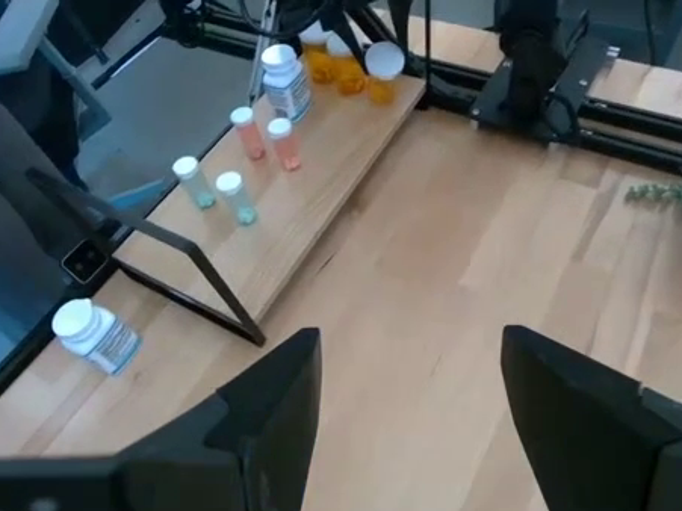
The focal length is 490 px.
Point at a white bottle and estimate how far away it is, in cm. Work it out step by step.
Position in the image: (99, 339)
Opposite edges: (56, 311), (132, 355)
Span in pixels = sqrt((132 - 56)^2 + (355 - 311)^2) = 88 px
Actual span ≈ 8.8 cm
Distance = focal length * actual span / span in pixels = 490 * 8.8 / 88 = 49.0 cm
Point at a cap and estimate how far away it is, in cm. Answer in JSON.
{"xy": [230, 180], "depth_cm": 50.0}
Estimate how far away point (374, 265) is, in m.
0.551
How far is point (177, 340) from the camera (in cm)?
52.9
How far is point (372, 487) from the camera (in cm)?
42.6
